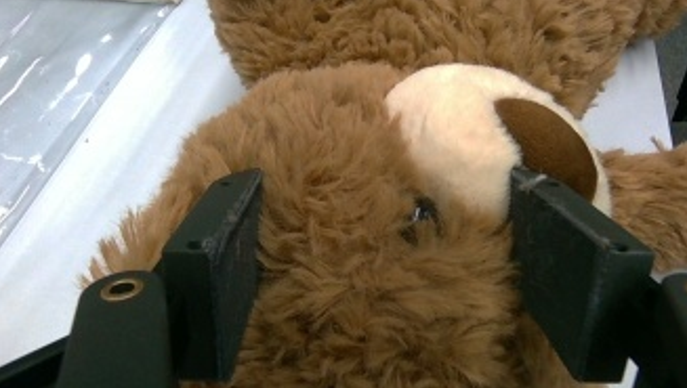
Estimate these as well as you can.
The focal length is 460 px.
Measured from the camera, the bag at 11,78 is 290mm away.
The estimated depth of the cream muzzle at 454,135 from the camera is 93mm.
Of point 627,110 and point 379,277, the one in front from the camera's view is point 379,277.
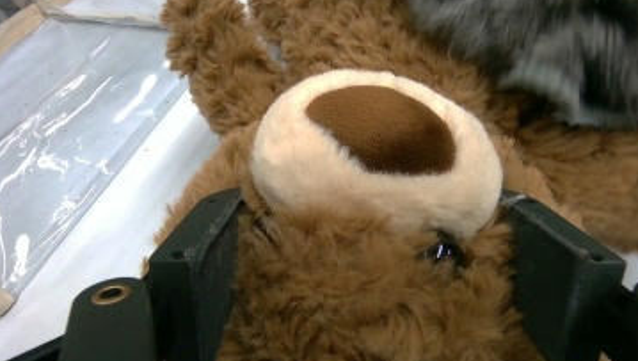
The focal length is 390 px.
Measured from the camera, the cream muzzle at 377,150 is 87mm away.
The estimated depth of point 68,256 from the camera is 215mm.
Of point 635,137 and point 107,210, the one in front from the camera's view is point 635,137.
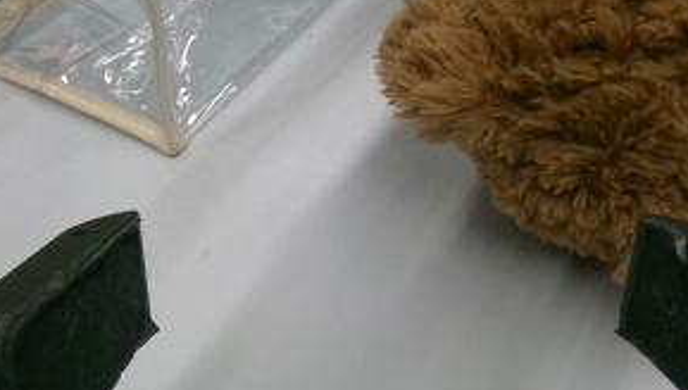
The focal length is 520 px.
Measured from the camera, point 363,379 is 193mm away.
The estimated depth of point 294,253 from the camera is 230mm.
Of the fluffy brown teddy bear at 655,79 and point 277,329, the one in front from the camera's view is the fluffy brown teddy bear at 655,79.
